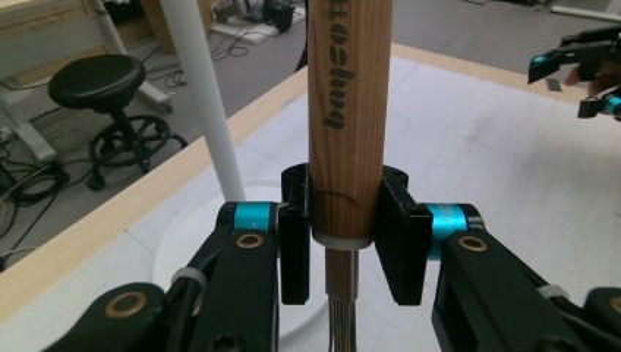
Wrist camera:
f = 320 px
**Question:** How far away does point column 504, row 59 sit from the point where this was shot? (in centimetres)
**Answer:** 201.7 cm

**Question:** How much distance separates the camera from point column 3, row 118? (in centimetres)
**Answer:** 150.2 cm

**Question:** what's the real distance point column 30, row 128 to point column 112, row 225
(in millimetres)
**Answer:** 1527 mm

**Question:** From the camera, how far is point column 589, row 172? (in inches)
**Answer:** 17.2 in

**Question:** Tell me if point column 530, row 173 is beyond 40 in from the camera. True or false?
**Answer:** False

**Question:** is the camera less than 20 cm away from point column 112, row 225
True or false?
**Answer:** False

